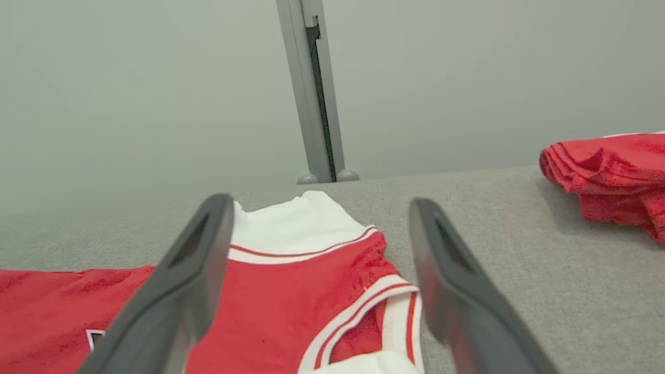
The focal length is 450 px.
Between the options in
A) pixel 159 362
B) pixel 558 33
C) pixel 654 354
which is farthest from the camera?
pixel 558 33

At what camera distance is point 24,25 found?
0.725 metres

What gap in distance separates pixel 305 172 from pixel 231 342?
53.4 centimetres

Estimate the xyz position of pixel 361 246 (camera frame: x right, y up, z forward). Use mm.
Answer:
(21, -42, 318)

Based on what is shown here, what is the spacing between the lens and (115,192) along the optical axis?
33.56 inches

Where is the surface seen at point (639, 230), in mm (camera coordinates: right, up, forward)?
(221, -31, 320)

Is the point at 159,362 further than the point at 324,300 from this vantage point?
No

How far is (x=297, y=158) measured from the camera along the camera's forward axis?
0.778m

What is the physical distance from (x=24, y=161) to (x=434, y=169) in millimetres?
774

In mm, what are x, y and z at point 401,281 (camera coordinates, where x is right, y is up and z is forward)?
(43, -58, 278)

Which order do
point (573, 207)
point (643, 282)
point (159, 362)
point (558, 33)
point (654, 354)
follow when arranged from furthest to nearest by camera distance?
point (558, 33) > point (573, 207) > point (643, 282) > point (654, 354) > point (159, 362)

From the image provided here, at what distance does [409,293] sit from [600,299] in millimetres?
113

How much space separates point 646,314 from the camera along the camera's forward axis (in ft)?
0.828

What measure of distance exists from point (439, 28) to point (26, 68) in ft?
2.286

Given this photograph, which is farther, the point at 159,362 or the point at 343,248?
the point at 343,248

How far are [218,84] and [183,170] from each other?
0.181 m

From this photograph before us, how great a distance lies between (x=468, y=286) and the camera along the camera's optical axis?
0.266 feet

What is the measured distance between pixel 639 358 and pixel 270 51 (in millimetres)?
615

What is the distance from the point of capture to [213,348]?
0.265 meters

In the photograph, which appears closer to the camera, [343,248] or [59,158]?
[343,248]

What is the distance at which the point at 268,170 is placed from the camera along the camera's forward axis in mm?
794

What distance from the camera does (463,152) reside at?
0.740m

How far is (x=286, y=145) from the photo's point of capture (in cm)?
77.0
